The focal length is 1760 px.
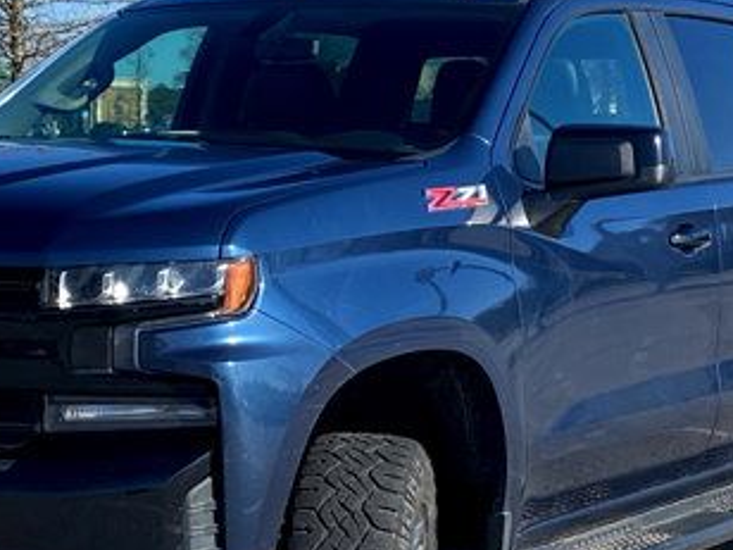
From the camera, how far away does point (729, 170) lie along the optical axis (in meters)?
5.55

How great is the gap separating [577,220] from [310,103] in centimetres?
82

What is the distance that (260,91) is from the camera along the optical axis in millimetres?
5038

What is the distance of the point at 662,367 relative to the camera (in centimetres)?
497

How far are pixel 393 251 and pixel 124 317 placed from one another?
2.46 ft

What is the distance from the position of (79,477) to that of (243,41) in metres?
2.08

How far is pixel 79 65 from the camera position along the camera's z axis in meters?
5.48

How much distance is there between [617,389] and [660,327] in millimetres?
263

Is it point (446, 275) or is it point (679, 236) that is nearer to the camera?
point (446, 275)

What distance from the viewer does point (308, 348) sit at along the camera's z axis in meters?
3.72

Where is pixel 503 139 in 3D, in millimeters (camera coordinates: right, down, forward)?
(353, -351, 4581)

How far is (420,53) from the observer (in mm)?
4954

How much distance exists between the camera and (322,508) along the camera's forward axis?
386 cm

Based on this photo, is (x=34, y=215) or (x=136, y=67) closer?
(x=34, y=215)

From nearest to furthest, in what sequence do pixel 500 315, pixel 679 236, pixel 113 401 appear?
1. pixel 113 401
2. pixel 500 315
3. pixel 679 236

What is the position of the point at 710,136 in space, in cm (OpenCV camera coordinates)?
(107, -43, 555)

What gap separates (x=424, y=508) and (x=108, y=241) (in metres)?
1.02

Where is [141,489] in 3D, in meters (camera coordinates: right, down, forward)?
(-0.45, 0.43, 3.50)

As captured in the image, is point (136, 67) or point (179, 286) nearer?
point (179, 286)

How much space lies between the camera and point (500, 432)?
4.32 metres

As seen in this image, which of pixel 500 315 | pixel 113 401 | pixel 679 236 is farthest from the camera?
pixel 679 236

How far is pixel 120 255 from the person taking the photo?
11.7 ft

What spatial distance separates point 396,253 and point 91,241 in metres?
0.78
